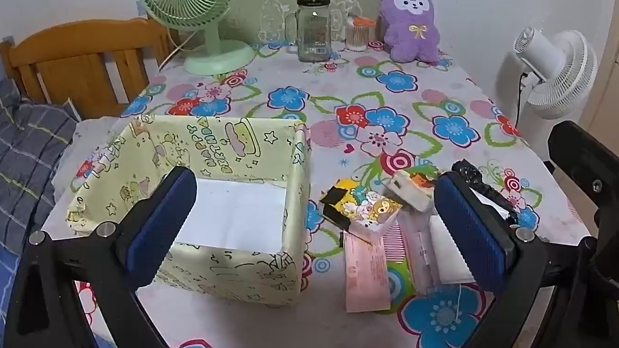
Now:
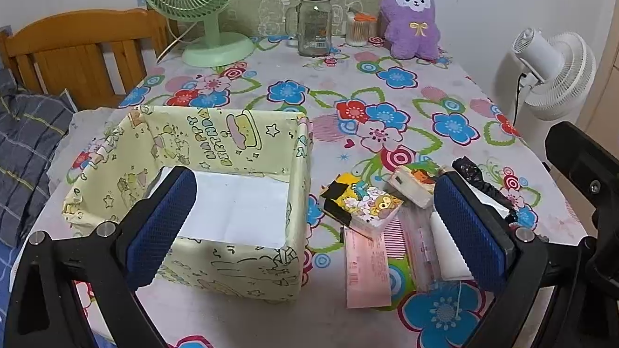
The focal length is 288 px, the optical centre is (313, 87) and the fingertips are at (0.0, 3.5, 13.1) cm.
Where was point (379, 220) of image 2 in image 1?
[377, 224]
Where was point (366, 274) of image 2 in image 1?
[365, 277]
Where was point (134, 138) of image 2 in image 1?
[136, 147]
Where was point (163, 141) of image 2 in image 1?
[164, 150]
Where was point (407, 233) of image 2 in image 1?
[406, 236]
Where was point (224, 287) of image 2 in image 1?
[224, 291]
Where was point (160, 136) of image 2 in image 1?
[161, 144]
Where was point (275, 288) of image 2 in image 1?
[274, 292]
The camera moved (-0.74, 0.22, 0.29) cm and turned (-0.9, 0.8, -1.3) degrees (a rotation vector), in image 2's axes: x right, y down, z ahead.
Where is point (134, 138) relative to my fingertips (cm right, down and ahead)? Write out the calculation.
Match in image 1: (136, 147)
Lens distortion: too large to triangulate
Estimated depth ≈ 26.5 cm
Right of the camera ≈ -19.4 cm
Down from the camera ≈ 5.5 cm
Offset = (right, down, depth) − fingertips = (-19.4, 5.5, 26.5) − (0.0, 3.5, 13.1) = (-19.4, 2.0, 13.4) cm
Between the fingers? no
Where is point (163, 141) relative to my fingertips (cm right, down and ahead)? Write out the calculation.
Match in image 1: (164, 150)
Lens distortion: too large to triangulate
Estimated depth ≈ 29.5 cm
Right of the camera ≈ -17.3 cm
Down from the camera ≈ 6.3 cm
Offset = (right, down, depth) − fingertips = (-17.3, 6.3, 29.5) − (0.0, 3.5, 13.1) = (-17.3, 2.8, 16.4) cm
Between the fingers? no
